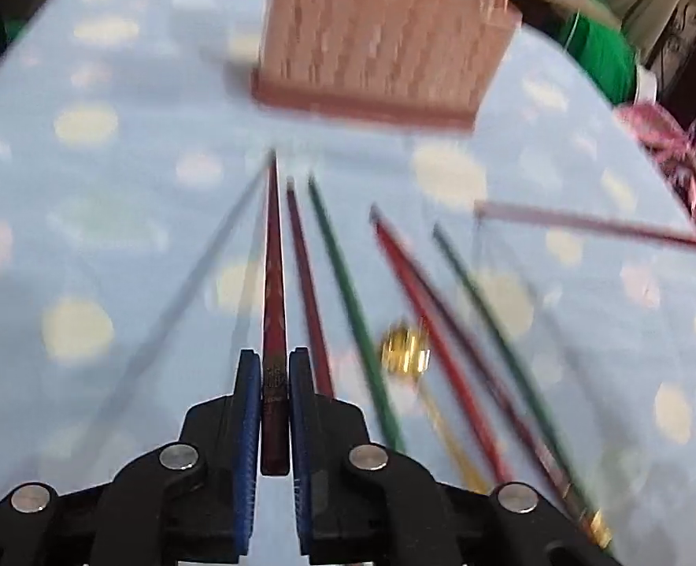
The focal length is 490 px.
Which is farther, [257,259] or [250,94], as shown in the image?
[250,94]

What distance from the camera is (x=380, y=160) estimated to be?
33.0 centimetres

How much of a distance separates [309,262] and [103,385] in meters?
0.126

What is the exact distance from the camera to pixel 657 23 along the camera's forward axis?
1.147 m

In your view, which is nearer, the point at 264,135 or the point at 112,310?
the point at 112,310

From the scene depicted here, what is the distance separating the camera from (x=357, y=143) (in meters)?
0.335

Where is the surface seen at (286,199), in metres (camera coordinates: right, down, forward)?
(-0.037, -0.050, 0.285)

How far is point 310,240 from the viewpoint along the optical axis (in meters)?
0.273

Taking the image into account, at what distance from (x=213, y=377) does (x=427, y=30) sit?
25.8 centimetres

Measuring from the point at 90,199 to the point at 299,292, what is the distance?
132 millimetres

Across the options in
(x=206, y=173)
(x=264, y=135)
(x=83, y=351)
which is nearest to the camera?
(x=83, y=351)

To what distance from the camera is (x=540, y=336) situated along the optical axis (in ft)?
0.926

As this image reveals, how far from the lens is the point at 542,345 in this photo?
0.278m

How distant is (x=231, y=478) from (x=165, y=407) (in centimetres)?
14.0

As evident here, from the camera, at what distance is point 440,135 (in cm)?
36.7

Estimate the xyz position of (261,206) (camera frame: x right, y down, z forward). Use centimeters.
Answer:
(-5.0, -4.5, 27.7)

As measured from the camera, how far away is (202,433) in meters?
0.086

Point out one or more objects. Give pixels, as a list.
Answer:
- chopstick (273, 277)
